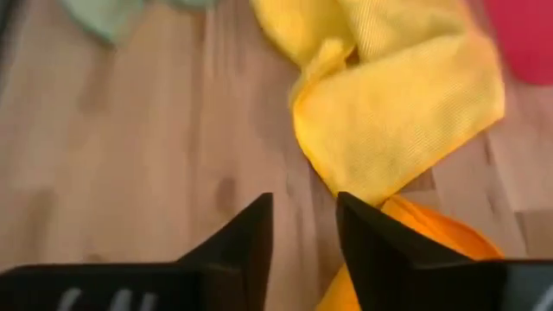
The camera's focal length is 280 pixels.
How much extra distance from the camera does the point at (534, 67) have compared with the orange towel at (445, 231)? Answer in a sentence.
With the orange towel at (445, 231) set to zero depth, the point at (534, 67) sits at 1.6 in.
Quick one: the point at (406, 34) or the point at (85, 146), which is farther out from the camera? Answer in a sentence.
Comparing the point at (85, 146) with the point at (406, 34), the object at greater depth is the point at (85, 146).
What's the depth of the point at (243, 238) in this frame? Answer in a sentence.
The distance between the lens and the point at (243, 238) is 2.7 in.
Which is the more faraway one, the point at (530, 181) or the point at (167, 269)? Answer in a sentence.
Of the point at (530, 181) and the point at (167, 269), the one with the larger depth is the point at (530, 181).
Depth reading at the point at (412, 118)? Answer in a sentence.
In camera coordinates, the point at (412, 118) has a depth of 7.3 in.
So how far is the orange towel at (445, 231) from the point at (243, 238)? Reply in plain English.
Straight-line distance, the orange towel at (445, 231) to the point at (243, 238): 5.8 in.
